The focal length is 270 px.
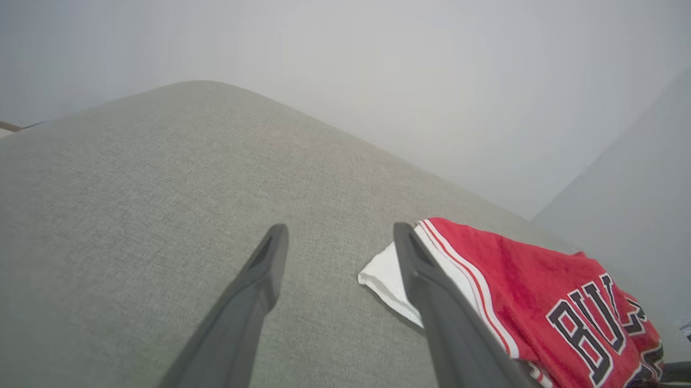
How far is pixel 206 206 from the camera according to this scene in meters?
0.23

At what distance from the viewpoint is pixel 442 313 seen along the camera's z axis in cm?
6.7

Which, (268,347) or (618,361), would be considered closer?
(268,347)

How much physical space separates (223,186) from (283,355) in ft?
0.52

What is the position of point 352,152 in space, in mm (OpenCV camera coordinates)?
(14, -53, 413)

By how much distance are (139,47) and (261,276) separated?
3.243ft

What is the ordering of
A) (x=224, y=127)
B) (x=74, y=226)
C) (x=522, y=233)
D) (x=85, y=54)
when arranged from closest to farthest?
(x=74, y=226)
(x=224, y=127)
(x=522, y=233)
(x=85, y=54)

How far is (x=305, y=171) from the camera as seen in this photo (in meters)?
0.32

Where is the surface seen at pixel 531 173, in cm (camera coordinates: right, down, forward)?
(53.2, -3.7, 74.0)

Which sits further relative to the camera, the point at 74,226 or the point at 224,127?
the point at 224,127

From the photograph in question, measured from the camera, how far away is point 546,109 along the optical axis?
640 mm

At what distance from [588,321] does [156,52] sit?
106.0 centimetres

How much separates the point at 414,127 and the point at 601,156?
50.1 cm

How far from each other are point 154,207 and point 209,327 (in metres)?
0.20

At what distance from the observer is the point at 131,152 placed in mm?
253

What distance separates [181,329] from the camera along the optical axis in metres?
0.16

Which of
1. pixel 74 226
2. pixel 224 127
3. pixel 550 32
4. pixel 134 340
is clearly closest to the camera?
pixel 134 340

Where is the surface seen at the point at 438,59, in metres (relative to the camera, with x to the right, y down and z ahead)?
(0.225, -0.304, 0.624)

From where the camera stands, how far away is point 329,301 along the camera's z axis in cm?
21.2

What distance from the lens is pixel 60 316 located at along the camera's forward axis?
5.61 inches

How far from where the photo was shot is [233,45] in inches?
27.60

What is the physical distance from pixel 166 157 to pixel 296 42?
0.53 meters

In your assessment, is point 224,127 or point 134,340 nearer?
point 134,340
